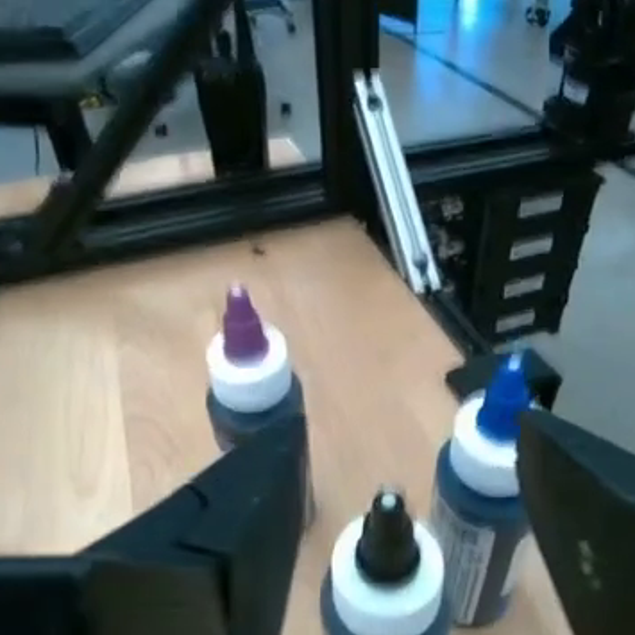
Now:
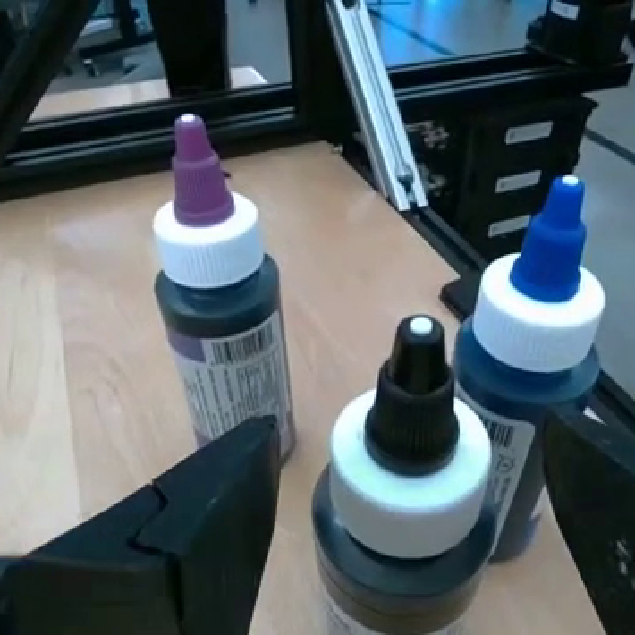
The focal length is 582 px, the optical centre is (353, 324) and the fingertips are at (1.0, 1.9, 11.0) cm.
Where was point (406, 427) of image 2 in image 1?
[382, 557]
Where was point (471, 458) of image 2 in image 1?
[429, 576]
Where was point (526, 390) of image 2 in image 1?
[485, 507]
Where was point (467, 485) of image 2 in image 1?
[427, 597]
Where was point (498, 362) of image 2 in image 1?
[465, 485]
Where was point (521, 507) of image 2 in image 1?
[491, 588]
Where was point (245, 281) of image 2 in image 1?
[275, 407]
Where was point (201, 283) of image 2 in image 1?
[241, 408]
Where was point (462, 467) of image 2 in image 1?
[423, 583]
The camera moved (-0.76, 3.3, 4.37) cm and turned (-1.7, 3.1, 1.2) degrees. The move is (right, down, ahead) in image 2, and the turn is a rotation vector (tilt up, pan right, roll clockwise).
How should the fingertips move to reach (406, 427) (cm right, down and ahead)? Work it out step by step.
Match in image 1: (382, 557)
Lens distortion: small
Corrected for the turn = (382, 557) rotated by (1.7, -3.1, -1.2) degrees = (355, 537)
Parallax in y = 537 − 427 = 110 px
Pixels from centre = 537 − 324 = 213 px
Depth = (focal length × move down − pixels from centre × move ahead) ÷ parallax = (582 × 3.3 − 213 × 4.37) ÷ 110 = (1920.6 − 930.81) ÷ 110 = 989.79 ÷ 110 = 9.0 cm
Right of the camera = (x − centre x) × depth ÷ focal length = (406 − 353) × 9.0 ÷ 582 = 0.8 cm
Down from the camera = (y − centre y) × depth ÷ focal length = (427 − 324) × 9.0 ÷ 582 = 1.6 cm
Offset = (right, down, depth) − fingertips = (0.8, 1.6, 9.0) − (1.0, 1.9, 11.0) = (-0.2, -0.3, -2.0) cm
Is that point where the fingertips would close? yes
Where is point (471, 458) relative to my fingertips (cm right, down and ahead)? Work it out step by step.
Match in image 1: (429, 576)
Lens distortion: small
Corrected for the turn = (429, 576) rotated by (1.7, -3.1, -1.2) degrees = (401, 553)
Parallax in y = 553 − 458 = 95 px
Pixels from centre = 553 − 324 = 229 px
Depth = (focal length × move down − pixels from centre × move ahead) ÷ parallax = (582 × 3.3 − 229 × 4.37) ÷ 95 = (1920.6 − 1000.73) ÷ 95 = 919.87 ÷ 95 = 9.7 cm
Right of the camera = (x − centre x) × depth ÷ focal length = (471 − 353) × 9.7 ÷ 582 = 2.0 cm
Down from the camera = (y − centre y) × depth ÷ focal length = (458 − 324) × 9.7 ÷ 582 = 2.2 cm
Offset = (right, down, depth) − fingertips = (2.0, 2.2, 9.7) − (1.0, 1.9, 11.0) = (1.0, 0.3, -1.3) cm
Is that point where the fingertips would close? yes
